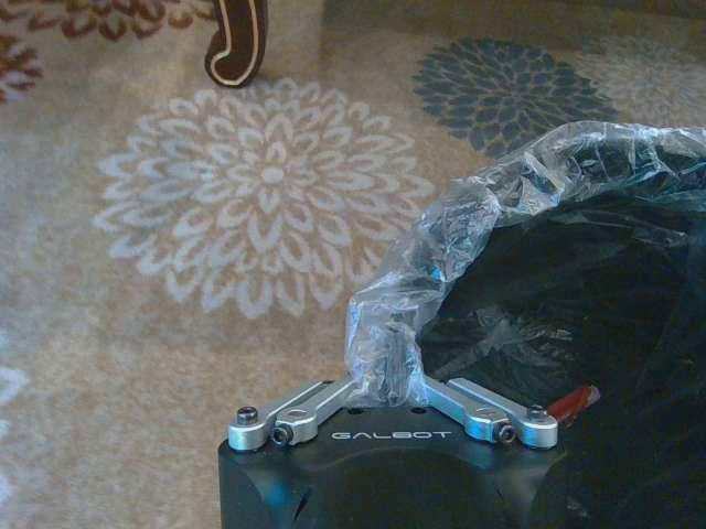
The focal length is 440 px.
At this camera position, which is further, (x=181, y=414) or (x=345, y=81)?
(x=345, y=81)

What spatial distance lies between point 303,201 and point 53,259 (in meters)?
0.31

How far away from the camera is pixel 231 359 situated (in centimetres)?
46.3

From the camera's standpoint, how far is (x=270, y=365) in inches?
18.29

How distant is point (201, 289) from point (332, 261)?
0.16m

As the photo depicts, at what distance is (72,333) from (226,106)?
40.7cm

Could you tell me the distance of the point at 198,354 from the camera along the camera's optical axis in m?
0.46

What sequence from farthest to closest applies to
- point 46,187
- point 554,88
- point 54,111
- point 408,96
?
point 554,88
point 408,96
point 54,111
point 46,187

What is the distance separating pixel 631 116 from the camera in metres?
0.80

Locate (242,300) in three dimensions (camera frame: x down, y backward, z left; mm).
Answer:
(34, -502, 131)

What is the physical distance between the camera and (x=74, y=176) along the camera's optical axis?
1.872ft

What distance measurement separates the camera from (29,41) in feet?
2.33

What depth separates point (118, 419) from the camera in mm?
417

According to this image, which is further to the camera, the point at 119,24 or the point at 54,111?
the point at 119,24

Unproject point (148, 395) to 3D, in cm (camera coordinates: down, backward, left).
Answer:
(12.5, -43.3, 20.7)

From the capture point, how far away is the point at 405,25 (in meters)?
0.88

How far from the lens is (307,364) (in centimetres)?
47.0

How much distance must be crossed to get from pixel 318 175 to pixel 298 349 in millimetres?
267

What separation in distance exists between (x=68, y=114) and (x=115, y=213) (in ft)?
0.69

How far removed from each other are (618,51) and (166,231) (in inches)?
38.82

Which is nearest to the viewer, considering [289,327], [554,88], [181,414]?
[181,414]

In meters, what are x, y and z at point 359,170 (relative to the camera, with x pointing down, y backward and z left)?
(-0.148, -0.639, -0.005)
